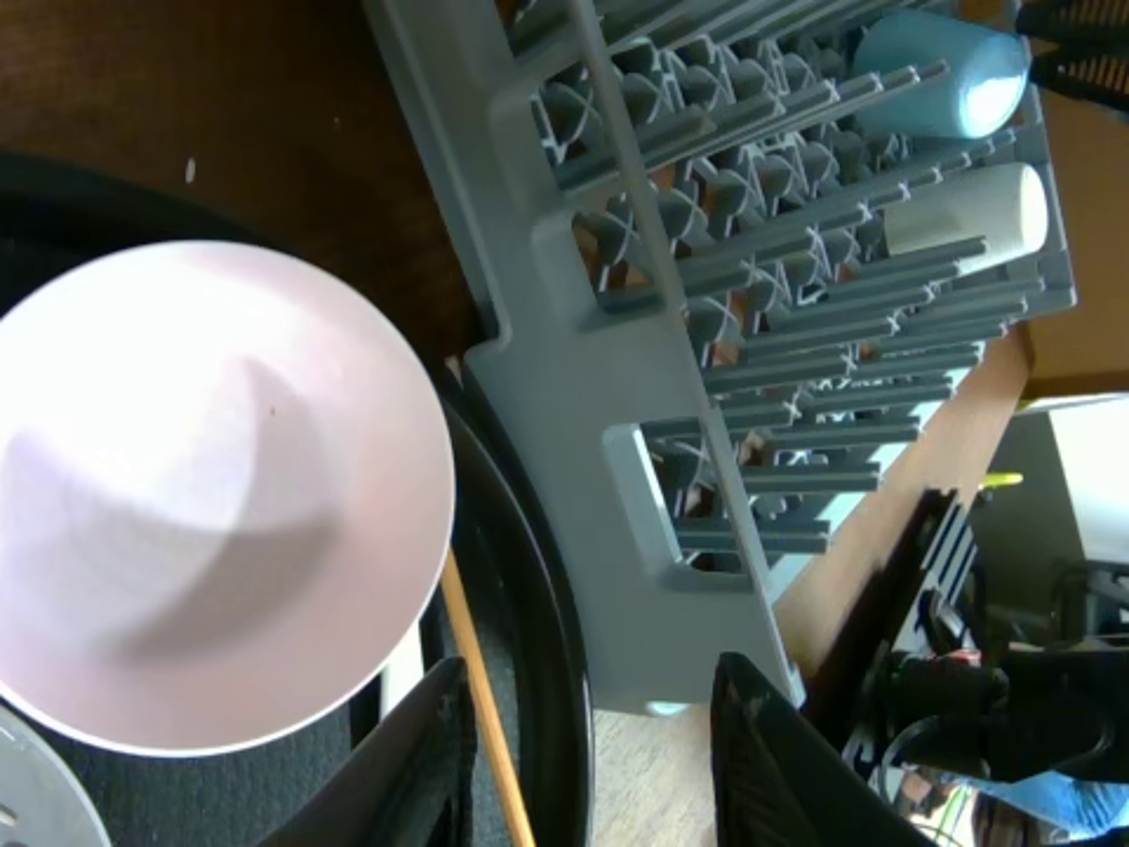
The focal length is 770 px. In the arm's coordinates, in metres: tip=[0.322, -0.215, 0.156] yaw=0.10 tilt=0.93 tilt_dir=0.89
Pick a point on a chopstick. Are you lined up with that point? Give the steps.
Chopstick: at (506, 777)
Going straight down, the gripper lands at: (192, 603)
Gap right in the picture ≈ 0.104 m
Gap up in the picture ≈ -0.064 m
Picture right, in the arm's axes = (cos(yaw), sin(yaw)) = (cos(0.10), sin(0.10)) = (0.995, 0.100)
Picture up, in the arm's axes = (-sin(yaw), cos(yaw)) = (-0.100, 0.995)
Move = gap right × picture right + gap up × picture up = 0.104 × (0.995, 0.100) + (-0.064) × (-0.100, 0.995) = (0.110, -0.053) m
Goal = tip + move = (0.322, -0.215) + (0.110, -0.053) = (0.432, -0.268) m
Distance to move = √(0.110² + (-0.053)²) = 0.122 m
Lined up (within 0.02 m)? 0.122 ≥ 0.02, so no
